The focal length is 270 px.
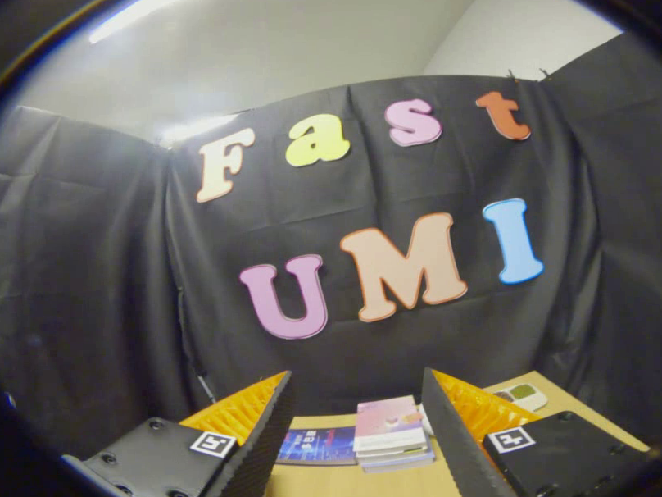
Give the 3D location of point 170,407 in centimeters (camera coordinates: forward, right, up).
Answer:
(70.6, -63.9, -65.4)

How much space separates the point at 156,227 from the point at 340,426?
1078mm

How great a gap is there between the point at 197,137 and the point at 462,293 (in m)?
1.322

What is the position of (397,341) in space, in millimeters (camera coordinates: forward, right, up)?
(775, 205, -333)

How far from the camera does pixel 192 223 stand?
3.164 feet

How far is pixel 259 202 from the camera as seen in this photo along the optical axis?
925 millimetres

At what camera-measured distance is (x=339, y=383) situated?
2.657ft

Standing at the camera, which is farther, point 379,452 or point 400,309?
point 400,309

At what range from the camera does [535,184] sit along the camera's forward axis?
2.375ft

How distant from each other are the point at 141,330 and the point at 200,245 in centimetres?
44.1

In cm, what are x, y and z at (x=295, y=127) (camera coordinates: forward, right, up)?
(95.1, -15.1, 54.2)

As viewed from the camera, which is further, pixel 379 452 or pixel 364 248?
pixel 364 248

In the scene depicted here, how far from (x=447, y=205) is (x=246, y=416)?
0.846 meters

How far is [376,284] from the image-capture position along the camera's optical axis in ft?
2.639

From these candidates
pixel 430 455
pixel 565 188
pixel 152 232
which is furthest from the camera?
pixel 152 232

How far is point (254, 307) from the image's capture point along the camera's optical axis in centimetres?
89.6

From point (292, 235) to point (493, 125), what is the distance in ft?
2.905

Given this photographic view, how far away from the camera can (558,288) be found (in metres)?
0.649

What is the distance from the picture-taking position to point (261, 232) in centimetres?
90.7

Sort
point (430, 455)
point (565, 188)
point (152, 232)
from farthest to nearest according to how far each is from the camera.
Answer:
point (152, 232), point (565, 188), point (430, 455)

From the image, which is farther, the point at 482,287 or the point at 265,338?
the point at 265,338

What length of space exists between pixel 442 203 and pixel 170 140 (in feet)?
4.264

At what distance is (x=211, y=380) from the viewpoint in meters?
0.882
